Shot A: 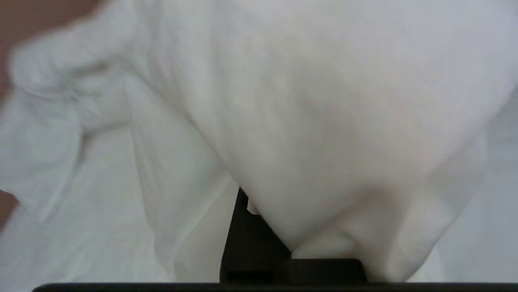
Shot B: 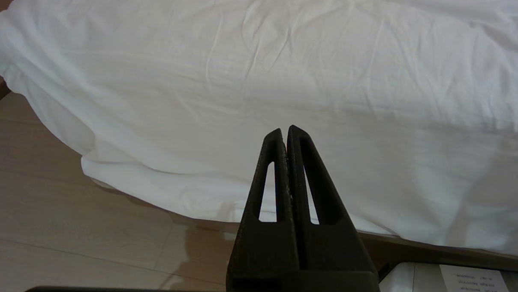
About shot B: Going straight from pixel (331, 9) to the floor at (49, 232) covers 89 cm.
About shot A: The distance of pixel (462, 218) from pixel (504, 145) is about 9 cm.
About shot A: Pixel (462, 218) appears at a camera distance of 26 cm.
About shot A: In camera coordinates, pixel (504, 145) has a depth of 27 cm.
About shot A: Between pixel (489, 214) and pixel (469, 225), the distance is 2 cm.
